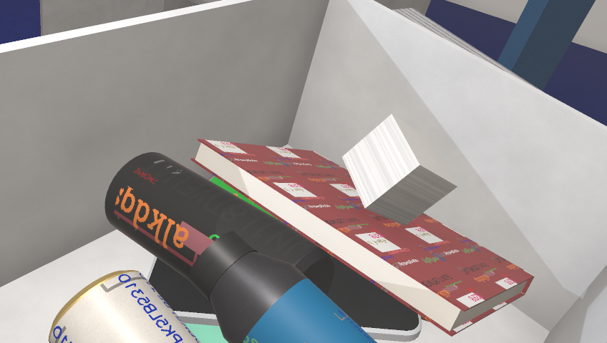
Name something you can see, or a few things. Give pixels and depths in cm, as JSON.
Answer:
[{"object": "bottle", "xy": [268, 298], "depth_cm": 23.0}, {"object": "cube", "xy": [398, 171], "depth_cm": 30.3}]

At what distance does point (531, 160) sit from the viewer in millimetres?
419

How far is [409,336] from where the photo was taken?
0.314m

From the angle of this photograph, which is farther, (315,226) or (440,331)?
(440,331)

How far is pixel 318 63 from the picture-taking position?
0.510 m

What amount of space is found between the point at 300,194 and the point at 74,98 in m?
0.140

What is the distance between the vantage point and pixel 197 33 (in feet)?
1.236

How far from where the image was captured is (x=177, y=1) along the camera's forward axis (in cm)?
222.3

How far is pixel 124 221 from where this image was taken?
1.069 feet

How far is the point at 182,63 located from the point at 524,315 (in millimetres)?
332

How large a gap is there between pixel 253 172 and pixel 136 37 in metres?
0.108

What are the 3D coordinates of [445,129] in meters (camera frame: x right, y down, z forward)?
(0.112, -0.033, 0.454)

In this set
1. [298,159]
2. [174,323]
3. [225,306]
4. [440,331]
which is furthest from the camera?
[440,331]

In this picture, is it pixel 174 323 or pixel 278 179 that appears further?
pixel 278 179

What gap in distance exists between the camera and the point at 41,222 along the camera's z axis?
0.364 metres

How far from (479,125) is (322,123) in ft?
0.498

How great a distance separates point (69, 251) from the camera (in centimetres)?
40.2

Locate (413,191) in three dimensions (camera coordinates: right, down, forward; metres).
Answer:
(0.059, 0.011, 0.311)
